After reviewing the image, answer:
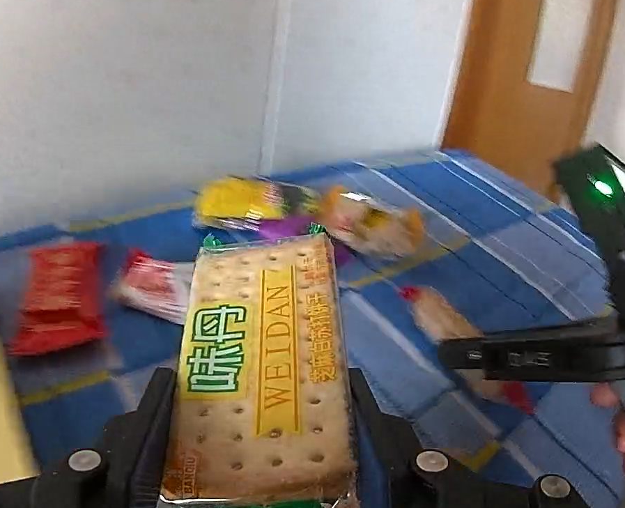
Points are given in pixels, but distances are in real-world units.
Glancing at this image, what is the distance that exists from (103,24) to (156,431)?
348mm

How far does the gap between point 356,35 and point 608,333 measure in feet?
1.51

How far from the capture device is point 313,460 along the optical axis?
0.301ft

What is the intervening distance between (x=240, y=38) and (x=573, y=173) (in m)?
0.35

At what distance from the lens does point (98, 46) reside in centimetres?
30.4

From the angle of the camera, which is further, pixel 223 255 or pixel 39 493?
pixel 223 255

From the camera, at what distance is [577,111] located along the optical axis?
1191mm

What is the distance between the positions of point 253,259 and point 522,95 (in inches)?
37.63

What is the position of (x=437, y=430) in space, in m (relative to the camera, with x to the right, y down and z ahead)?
(0.075, 0.102, 0.228)

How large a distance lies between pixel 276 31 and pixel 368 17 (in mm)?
140

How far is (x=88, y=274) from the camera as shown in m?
0.27

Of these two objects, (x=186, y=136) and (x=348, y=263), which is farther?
(x=186, y=136)

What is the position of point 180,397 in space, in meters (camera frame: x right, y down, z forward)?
(-0.034, 0.038, 0.104)

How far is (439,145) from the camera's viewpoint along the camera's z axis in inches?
28.39

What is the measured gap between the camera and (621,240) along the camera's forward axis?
0.14 meters

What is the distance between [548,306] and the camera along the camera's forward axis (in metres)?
0.34

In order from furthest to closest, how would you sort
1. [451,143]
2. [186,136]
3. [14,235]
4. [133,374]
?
1. [451,143]
2. [186,136]
3. [14,235]
4. [133,374]

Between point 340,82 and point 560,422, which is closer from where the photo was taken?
point 560,422

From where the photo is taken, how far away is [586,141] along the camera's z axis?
1.38 meters

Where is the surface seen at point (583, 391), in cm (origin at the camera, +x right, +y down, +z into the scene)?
(21.1, 10.2, 26.7)

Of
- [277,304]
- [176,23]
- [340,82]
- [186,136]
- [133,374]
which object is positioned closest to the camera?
[277,304]

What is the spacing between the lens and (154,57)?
343 millimetres

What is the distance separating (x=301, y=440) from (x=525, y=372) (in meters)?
0.12
